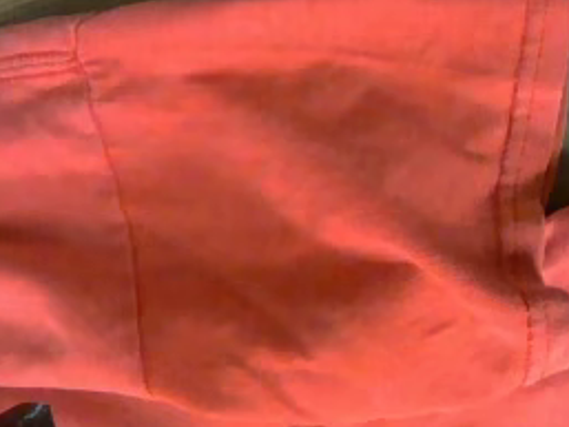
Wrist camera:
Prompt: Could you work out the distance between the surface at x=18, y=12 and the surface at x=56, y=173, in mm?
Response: 67 mm

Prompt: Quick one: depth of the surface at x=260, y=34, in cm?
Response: 24.2 cm

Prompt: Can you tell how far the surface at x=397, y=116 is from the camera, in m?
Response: 0.237 m

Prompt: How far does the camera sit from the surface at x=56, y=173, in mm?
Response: 260 mm

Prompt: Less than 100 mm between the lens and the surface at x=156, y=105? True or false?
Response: False

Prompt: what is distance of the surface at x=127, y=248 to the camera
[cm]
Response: 25.0 cm

